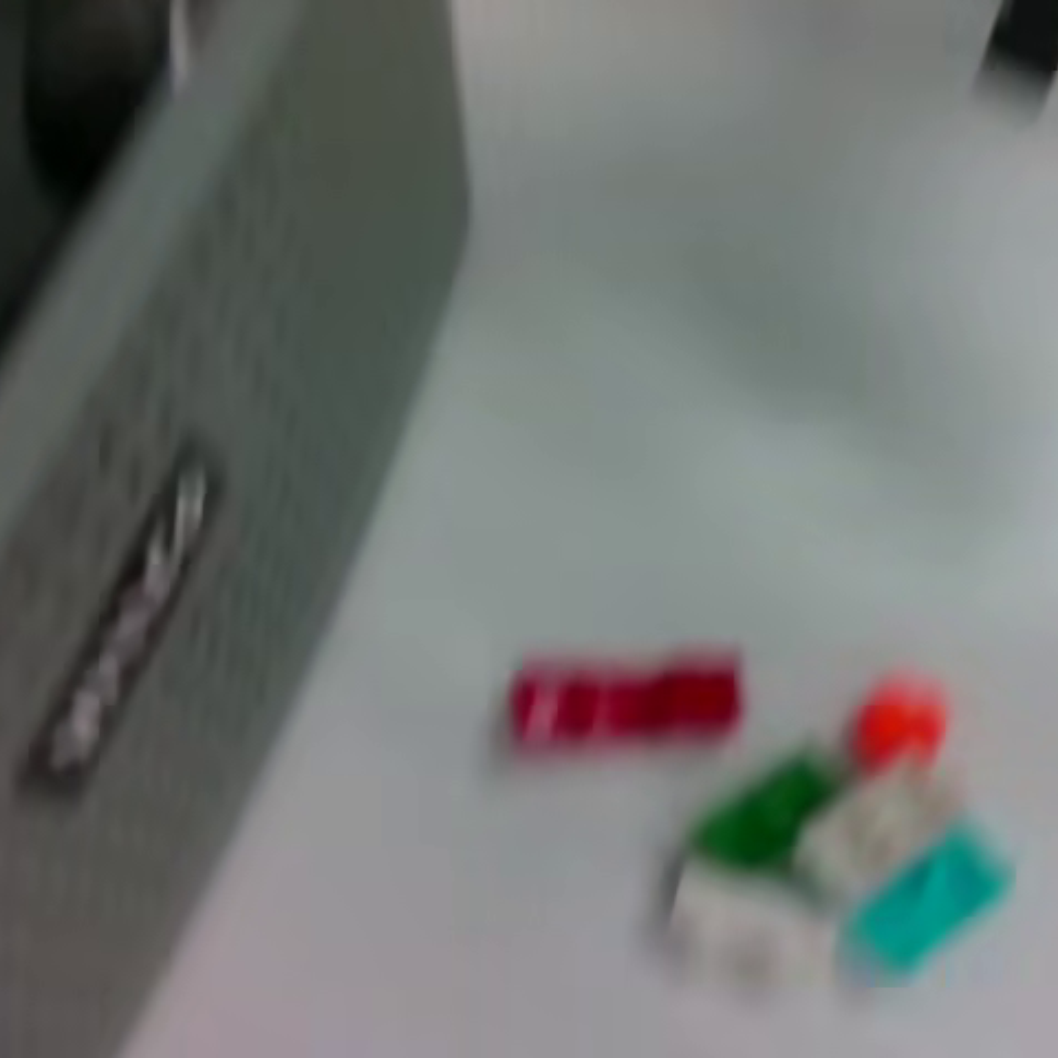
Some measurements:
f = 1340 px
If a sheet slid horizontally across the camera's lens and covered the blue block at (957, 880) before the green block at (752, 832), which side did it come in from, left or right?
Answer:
right
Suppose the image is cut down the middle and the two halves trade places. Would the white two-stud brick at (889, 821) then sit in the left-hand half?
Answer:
yes
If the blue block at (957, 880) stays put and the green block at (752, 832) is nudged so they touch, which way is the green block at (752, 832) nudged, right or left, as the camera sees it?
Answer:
right
